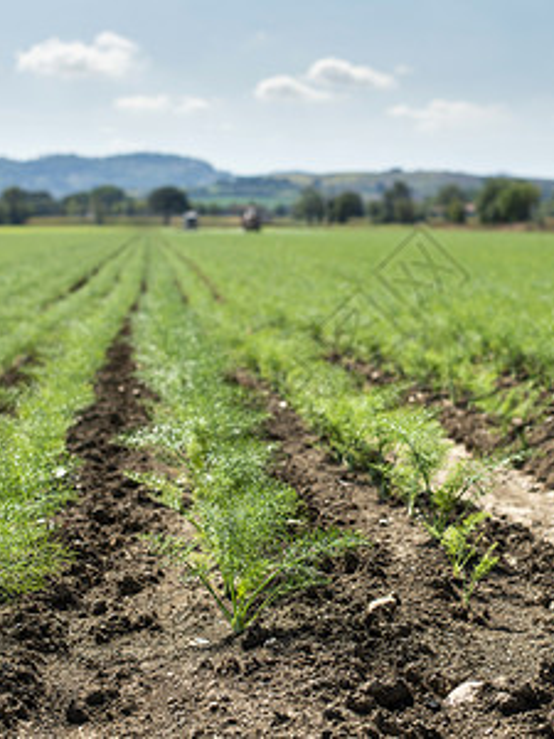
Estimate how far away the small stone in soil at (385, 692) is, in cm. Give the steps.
Edge pixels: (363, 693), (412, 692)
Physical span ≈ 24.3 cm
Span in the image = √((412 − 363)² + (693 − 692)²) = 49 px
Focal length ≈ 780 px
Distance = focal length × physical span / span in the image = 780 × 24.3 / 49 = 386.8 cm
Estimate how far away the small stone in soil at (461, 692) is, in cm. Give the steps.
Edge pixels: (444, 699), (483, 688)
Physical span ≈ 20.3 cm
Span in the image = √((483 − 444)² + (699 − 688)²) = 41 px
Distance = focal length × physical span / span in the image = 780 × 20.3 / 41 = 386.2 cm
